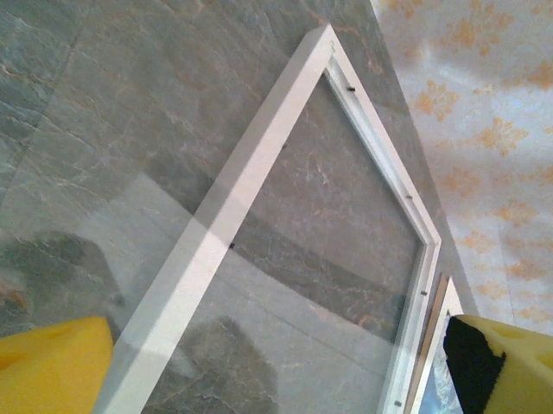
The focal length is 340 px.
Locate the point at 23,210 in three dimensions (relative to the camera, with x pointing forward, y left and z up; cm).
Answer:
(15.1, 11.1, -0.1)

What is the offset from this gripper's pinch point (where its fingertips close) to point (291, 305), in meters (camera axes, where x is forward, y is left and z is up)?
(0.189, -0.015, -0.047)

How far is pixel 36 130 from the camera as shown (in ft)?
0.507

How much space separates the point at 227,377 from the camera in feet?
0.764

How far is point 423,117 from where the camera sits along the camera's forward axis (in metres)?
0.463

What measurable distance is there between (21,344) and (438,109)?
488mm

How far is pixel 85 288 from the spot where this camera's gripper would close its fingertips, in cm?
12.1

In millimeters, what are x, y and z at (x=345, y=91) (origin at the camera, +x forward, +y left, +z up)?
(315, -68, 108)

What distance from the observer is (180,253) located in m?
0.204

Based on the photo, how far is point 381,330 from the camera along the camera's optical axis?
1.308 feet

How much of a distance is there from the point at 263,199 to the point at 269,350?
117mm

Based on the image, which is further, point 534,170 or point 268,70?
point 534,170

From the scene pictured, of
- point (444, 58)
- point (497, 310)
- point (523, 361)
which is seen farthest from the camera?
point (497, 310)

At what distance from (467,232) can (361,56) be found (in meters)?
0.377

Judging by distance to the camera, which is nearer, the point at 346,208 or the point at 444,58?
the point at 346,208

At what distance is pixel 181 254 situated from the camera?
0.203 meters

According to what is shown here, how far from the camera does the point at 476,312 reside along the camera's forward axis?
714 mm

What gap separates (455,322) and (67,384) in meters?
0.096

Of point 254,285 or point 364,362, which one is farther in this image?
point 364,362

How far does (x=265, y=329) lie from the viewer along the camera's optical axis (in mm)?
260

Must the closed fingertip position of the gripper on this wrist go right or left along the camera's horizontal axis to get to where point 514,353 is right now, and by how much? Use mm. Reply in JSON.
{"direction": "right", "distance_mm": 48}

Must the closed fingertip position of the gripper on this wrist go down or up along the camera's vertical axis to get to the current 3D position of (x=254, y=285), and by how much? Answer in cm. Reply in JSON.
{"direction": "down", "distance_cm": 2.3}

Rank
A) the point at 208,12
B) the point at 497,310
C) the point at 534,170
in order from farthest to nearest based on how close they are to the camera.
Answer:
the point at 497,310, the point at 534,170, the point at 208,12

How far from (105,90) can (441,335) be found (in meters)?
0.585

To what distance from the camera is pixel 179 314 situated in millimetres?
181

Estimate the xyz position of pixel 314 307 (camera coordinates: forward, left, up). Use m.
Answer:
(0.306, -0.038, -0.090)

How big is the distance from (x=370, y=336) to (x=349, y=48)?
12.36 inches
